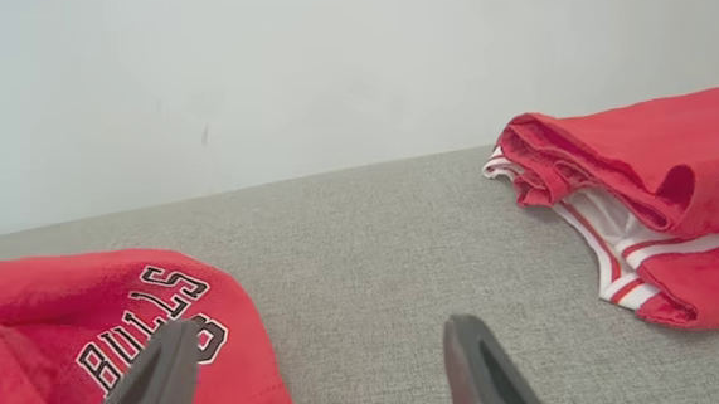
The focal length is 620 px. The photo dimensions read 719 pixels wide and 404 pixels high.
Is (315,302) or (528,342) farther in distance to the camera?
(315,302)

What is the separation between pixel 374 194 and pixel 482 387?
11.91 inches

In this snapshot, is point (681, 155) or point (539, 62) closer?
point (681, 155)

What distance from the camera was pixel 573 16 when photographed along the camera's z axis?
58.6cm

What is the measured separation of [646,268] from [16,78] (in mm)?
561

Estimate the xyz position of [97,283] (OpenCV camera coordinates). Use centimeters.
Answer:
(-10.3, 3.2, 23.7)

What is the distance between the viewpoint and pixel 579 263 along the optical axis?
0.277 metres

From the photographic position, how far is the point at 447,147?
0.623 m

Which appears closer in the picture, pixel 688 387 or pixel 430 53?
pixel 688 387

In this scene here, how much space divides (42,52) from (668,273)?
54.9cm

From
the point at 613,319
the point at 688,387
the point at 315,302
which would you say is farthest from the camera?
the point at 315,302

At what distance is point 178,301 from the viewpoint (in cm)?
23.7

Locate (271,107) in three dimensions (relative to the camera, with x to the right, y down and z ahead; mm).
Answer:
(-84, -86, 603)

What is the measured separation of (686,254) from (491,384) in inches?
7.48

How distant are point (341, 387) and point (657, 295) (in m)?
0.126

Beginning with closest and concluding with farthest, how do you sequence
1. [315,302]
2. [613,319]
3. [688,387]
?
[688,387] → [613,319] → [315,302]

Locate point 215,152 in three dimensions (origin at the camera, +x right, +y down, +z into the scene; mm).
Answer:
(-141, -46, 615)

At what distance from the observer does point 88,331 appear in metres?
0.237

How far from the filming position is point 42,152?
1.990ft

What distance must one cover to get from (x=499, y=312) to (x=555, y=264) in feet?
0.145

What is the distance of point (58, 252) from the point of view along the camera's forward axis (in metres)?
0.372

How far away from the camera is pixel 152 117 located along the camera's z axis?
0.601 metres

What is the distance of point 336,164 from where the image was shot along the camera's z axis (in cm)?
62.5
